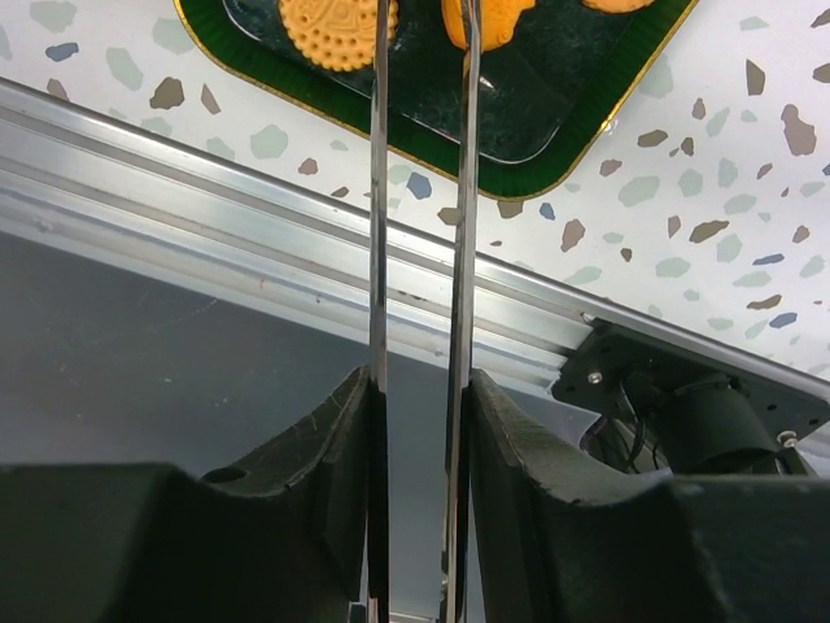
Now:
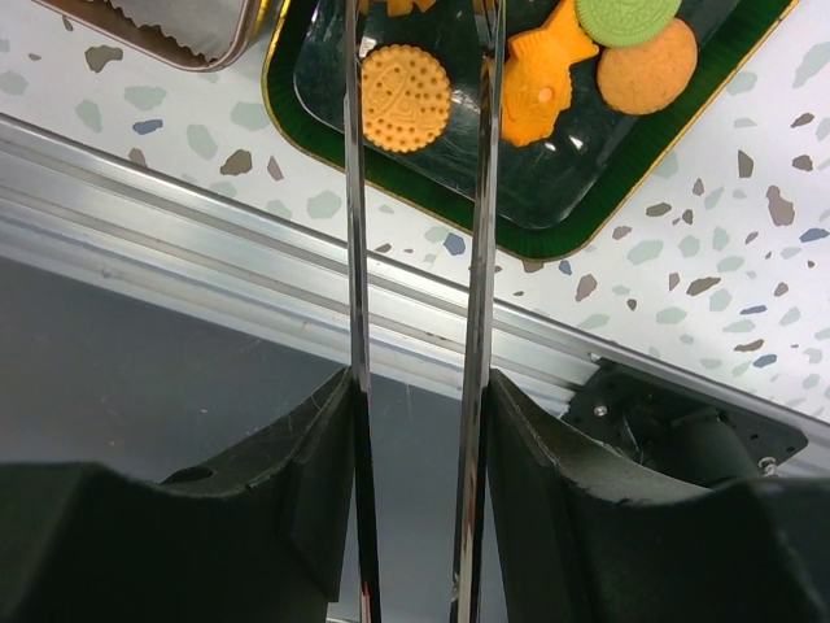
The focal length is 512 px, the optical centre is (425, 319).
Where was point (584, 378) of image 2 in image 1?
[576, 341]
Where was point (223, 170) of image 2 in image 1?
[153, 103]
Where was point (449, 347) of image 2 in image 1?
[425, 307]
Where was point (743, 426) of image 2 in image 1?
[759, 395]
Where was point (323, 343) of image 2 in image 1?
[283, 302]
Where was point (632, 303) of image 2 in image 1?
[626, 252]
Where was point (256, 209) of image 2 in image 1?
[195, 149]
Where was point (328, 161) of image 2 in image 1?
[259, 82]
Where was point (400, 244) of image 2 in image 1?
[358, 187]
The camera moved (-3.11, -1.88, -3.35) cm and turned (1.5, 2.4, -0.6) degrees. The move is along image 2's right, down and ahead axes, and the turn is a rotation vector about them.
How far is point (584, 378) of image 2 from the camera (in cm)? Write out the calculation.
In image 1: (576, 341)
Lens distortion: small
Without the rotation = (576, 341) rotated by (-1.5, -2.4, 0.6) degrees = (553, 356)
Disparity in x = 553 − 584 = -31 px
Pixels from centre = 553 − 425 = 128 px
Depth = (focal length × move right − pixels from centre × move ahead) ÷ disparity = (512 × (-3.11) − 128 × (-3.35)) ÷ (-31) = (-1592.32 − (-428.8)) ÷ (-31) = -1163.52 ÷ (-31) = 37.5 cm
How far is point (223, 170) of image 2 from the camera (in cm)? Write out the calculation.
In image 1: (153, 103)
Lens distortion: small
Without the rotation = (153, 103) rotated by (-1.5, -2.4, 0.6) degrees = (130, 111)
Disparity in x = 130 − 223 = -93 px
Pixels from centre = 130 − 425 = -295 px
Depth = (focal length × move right − pixels from centre × move ahead) ÷ disparity = (512 × (-3.11) − (-295) × (-3.35)) ÷ (-93) = (-1592.32 − 988.25) ÷ (-93) = -2580.57 ÷ (-93) = 27.7 cm
